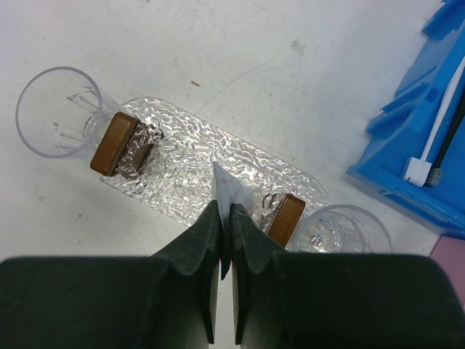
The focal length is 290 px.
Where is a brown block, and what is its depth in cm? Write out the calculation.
Position in the image: (291, 206)
Edges: (275, 214), (295, 225)
Span in the image = √((295 − 275)² + (225 − 214)²) = 23 px
Physical span ≈ 1.9 cm
Distance = focal length × physical span / span in the image = 290 × 1.9 / 23 = 24.0 cm
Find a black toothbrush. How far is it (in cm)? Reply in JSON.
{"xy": [434, 176], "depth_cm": 30.1}
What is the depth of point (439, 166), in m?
0.314
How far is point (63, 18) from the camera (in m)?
0.357
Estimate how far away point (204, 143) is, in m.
0.334
